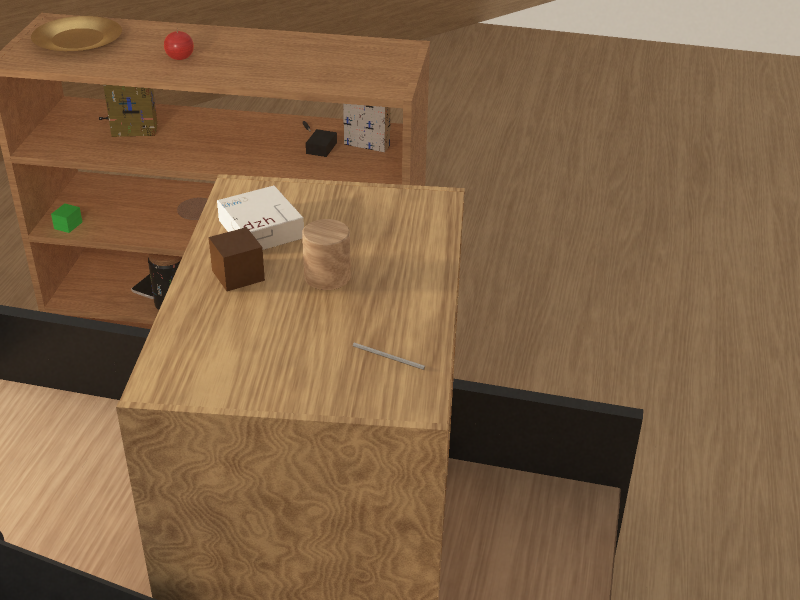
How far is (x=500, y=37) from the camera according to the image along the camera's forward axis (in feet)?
16.569

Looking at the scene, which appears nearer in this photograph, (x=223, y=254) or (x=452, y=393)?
(x=223, y=254)

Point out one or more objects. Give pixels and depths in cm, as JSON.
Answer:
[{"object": "cube", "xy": [236, 259], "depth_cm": 107.8}]

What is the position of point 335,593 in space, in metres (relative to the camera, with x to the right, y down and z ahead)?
(-0.065, 0.294, 1.081)

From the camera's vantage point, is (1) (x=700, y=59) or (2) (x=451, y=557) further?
(1) (x=700, y=59)

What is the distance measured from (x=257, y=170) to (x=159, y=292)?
0.439 meters

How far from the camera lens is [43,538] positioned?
55.25 inches

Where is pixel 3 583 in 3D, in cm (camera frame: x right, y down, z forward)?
(-42.6, 30.5, 116.0)

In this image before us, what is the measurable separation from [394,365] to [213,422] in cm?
17.4

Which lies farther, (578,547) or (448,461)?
(448,461)

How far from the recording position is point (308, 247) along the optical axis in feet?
3.525

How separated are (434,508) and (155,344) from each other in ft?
1.001

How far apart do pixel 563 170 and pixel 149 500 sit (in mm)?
3225

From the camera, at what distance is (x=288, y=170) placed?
2336 mm

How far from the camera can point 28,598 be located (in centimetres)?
115.7

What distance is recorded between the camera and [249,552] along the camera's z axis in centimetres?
105.5

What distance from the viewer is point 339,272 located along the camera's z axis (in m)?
1.089

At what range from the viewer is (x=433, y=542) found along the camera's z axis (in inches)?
40.29
